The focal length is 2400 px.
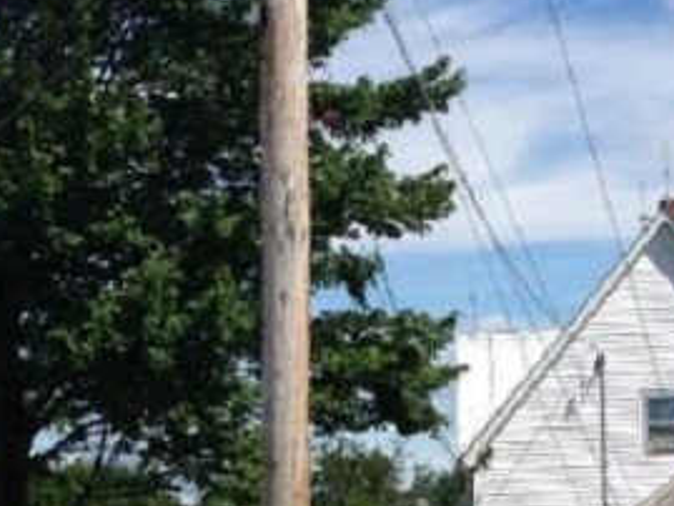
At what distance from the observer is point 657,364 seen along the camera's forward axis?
3868cm

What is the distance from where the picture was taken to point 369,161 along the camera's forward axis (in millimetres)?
25460

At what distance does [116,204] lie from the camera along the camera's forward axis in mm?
25008

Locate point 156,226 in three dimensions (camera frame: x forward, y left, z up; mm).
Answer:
(25079, 1880, 276)

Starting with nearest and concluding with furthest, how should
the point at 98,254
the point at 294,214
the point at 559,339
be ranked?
the point at 294,214 < the point at 98,254 < the point at 559,339

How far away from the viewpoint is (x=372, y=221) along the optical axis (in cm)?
2563

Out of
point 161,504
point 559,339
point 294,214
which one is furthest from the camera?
point 559,339

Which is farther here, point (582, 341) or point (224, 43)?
point (582, 341)

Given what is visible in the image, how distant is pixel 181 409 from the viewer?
82.7 feet

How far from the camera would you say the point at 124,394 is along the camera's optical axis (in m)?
25.0

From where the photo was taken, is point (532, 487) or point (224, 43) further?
point (532, 487)

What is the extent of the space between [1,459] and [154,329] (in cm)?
497

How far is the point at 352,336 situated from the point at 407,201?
1.73m

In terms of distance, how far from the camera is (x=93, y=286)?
990 inches

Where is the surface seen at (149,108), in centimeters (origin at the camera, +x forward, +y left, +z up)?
(2495, 195, 150)

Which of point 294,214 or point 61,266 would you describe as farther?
point 61,266

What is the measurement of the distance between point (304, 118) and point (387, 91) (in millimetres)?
11656

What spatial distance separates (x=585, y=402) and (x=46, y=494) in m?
11.2

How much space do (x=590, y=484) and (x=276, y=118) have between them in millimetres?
24935

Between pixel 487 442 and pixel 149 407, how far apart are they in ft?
44.5

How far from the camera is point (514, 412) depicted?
38.6 meters

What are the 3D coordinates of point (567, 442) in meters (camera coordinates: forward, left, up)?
(38.50, -3.62, -2.99)

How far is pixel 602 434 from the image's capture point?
1514 inches
